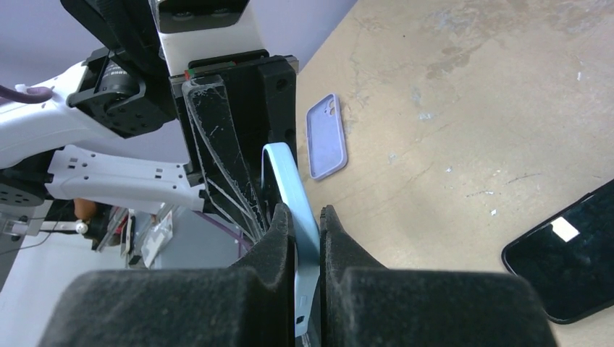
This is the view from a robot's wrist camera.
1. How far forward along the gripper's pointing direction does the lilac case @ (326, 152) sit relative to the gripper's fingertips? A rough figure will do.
28 centimetres.
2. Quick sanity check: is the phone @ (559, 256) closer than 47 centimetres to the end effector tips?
Yes.
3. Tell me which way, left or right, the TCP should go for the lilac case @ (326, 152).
Right.
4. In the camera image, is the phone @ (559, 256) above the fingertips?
No.
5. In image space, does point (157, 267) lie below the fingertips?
Yes.
